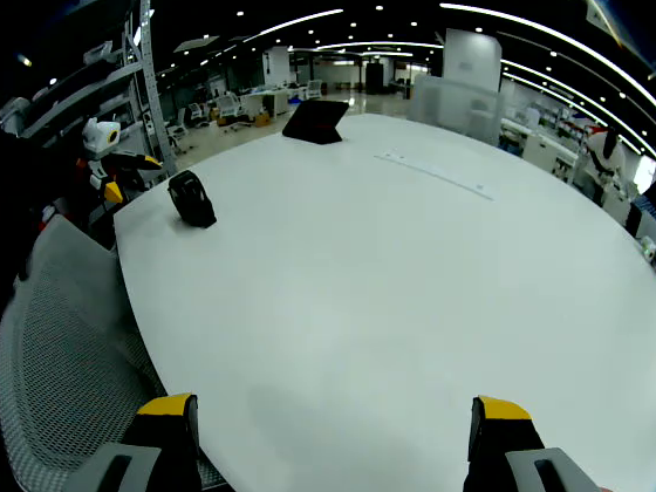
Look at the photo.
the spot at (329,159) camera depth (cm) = 53.7
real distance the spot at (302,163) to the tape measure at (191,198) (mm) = 258
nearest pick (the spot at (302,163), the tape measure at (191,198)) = tape measure at (191,198)
